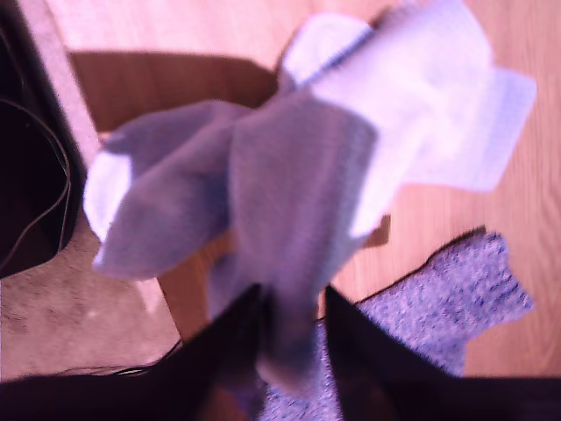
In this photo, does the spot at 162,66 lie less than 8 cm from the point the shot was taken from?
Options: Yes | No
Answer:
No
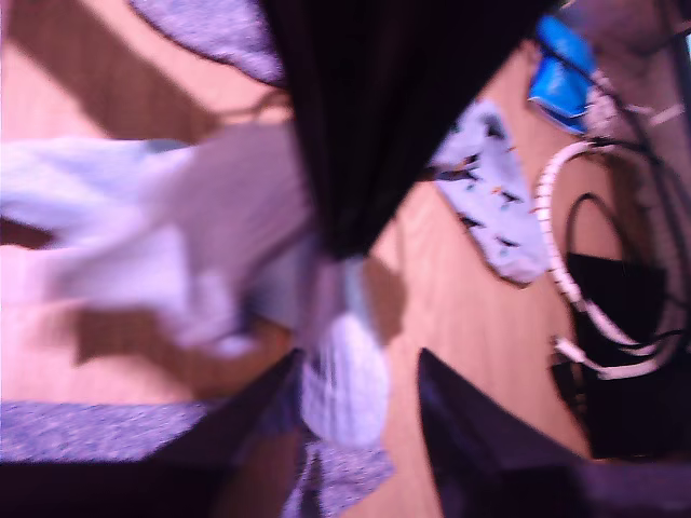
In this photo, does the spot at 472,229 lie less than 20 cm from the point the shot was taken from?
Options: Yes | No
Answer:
No
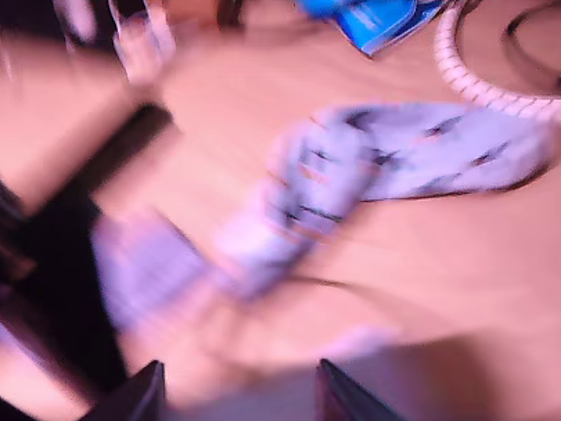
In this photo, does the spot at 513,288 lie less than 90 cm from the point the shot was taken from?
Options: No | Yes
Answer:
Yes
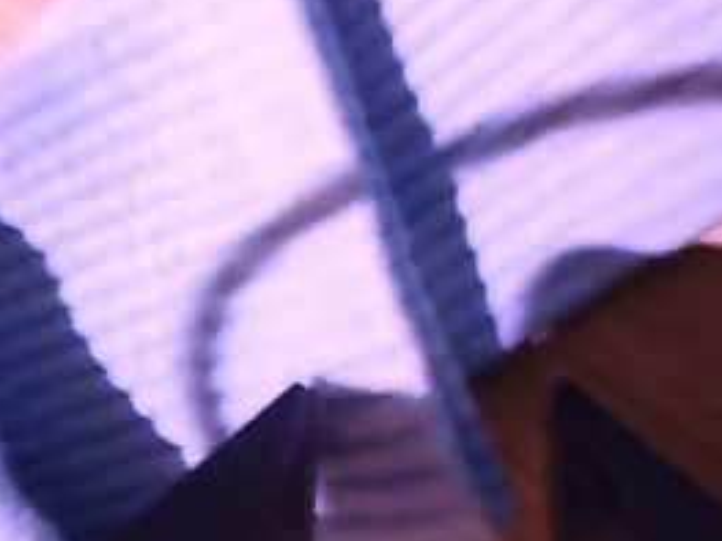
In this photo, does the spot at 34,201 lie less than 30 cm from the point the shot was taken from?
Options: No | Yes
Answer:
Yes
